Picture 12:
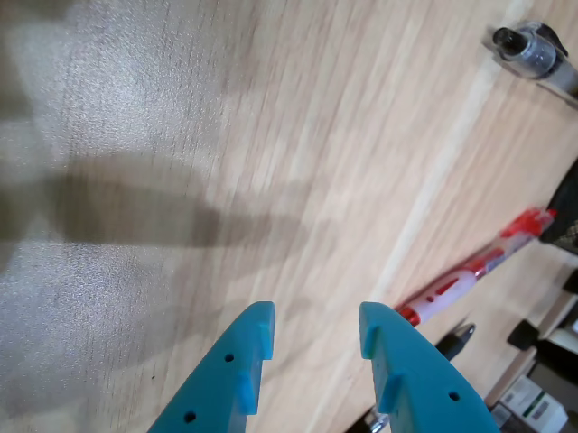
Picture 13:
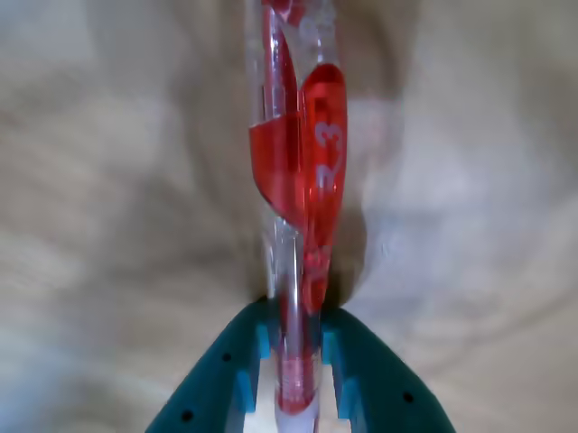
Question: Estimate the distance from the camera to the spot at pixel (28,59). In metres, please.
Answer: Looks like 0.104 m.

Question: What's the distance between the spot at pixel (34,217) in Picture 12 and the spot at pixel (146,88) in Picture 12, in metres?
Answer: They're about 0.057 m apart.

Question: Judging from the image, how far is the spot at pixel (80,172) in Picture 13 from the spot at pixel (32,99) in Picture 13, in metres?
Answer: Close to 0.028 m.

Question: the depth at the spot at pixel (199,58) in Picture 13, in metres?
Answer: I'd say 0.103 m.

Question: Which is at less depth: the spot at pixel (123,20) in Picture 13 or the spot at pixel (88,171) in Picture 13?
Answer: The spot at pixel (123,20) in Picture 13 is closer to the camera.

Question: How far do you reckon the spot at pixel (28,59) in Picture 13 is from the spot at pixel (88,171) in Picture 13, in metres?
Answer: I get 0.040 m.

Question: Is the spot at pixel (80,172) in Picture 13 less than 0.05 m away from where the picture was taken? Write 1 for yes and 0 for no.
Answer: 0

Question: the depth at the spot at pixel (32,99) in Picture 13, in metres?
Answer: 0.109 m.

